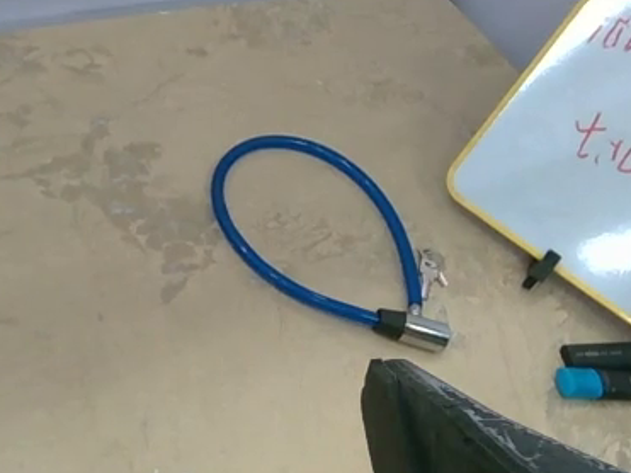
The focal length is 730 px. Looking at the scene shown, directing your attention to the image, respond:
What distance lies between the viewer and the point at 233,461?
0.514 meters

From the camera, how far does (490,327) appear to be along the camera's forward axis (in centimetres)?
68.4

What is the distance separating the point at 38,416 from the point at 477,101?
62.0 cm

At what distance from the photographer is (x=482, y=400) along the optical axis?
2.069 feet

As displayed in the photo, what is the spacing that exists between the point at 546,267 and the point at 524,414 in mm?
142

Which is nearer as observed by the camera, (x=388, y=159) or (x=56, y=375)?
(x=56, y=375)

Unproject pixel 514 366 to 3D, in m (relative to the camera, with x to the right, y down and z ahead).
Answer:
(0.168, 0.113, 0.666)

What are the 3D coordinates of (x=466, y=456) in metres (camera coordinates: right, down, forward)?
(0.021, 0.031, 0.106)

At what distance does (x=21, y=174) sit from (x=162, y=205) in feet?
0.405

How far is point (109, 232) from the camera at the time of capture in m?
0.591

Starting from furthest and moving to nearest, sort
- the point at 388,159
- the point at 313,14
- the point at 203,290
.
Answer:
1. the point at 313,14
2. the point at 388,159
3. the point at 203,290

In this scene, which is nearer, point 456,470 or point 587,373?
point 456,470

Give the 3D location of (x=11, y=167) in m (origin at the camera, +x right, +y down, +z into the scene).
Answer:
(-0.259, -0.059, 0.592)

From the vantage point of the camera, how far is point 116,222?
1.968ft

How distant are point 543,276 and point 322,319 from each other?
0.223 m

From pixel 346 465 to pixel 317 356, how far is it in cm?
9.0

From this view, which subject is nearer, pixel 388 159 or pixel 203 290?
pixel 203 290

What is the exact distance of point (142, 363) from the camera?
531mm

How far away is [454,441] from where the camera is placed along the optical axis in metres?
0.111

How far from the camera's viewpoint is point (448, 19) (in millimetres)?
982

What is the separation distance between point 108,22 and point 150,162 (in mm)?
196

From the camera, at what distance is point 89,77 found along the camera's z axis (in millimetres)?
689

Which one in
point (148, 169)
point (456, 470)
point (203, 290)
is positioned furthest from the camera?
point (148, 169)
